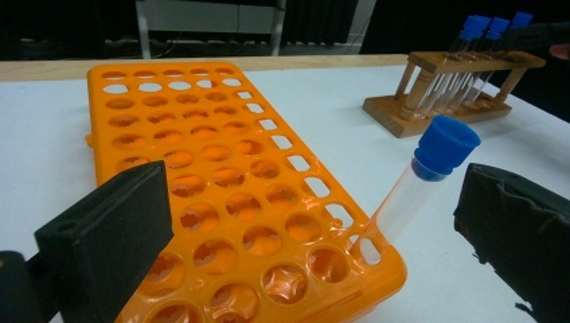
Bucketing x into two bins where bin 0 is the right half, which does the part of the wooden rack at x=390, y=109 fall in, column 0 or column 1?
Column 0
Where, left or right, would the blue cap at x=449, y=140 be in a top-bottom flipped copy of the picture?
Right
